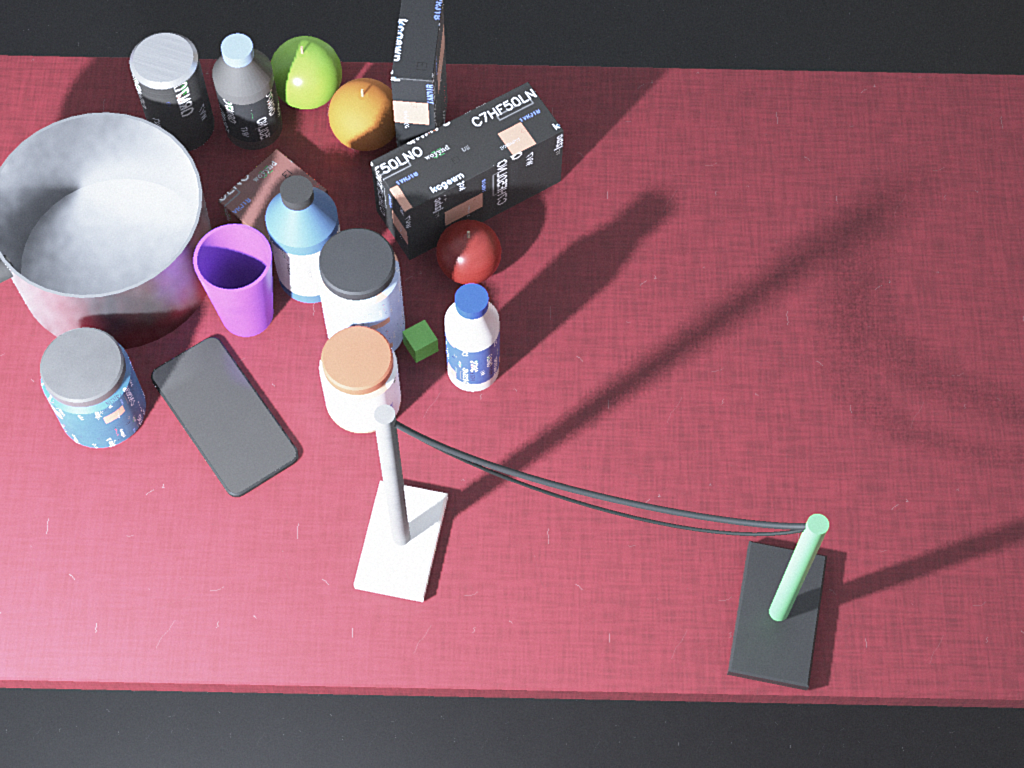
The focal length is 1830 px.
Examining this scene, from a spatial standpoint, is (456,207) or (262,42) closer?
(456,207)

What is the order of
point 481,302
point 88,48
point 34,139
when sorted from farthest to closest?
point 88,48
point 34,139
point 481,302

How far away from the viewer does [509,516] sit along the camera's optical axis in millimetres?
1699

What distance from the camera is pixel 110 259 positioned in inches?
71.13

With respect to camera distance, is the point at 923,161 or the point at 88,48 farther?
the point at 88,48

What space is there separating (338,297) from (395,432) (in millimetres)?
247

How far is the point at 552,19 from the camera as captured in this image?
300.3 cm

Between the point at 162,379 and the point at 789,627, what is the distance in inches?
24.89

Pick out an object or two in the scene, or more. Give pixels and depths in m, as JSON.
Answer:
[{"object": "cube", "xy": [420, 341], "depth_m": 1.748}, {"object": "can", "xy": [173, 87], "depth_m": 1.758}]

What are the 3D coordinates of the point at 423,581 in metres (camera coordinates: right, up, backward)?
(-0.080, -0.179, -1.656)

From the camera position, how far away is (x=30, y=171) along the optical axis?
176.7cm

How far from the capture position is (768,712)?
2514 millimetres

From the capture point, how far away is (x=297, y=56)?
1834 mm

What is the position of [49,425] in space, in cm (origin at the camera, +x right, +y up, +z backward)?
(-43.8, -3.9, -173.5)

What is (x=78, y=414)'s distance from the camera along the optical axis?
64.93 inches

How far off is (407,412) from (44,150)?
1.417 ft

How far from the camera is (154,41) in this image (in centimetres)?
177.5

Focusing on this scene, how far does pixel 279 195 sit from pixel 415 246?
0.159m
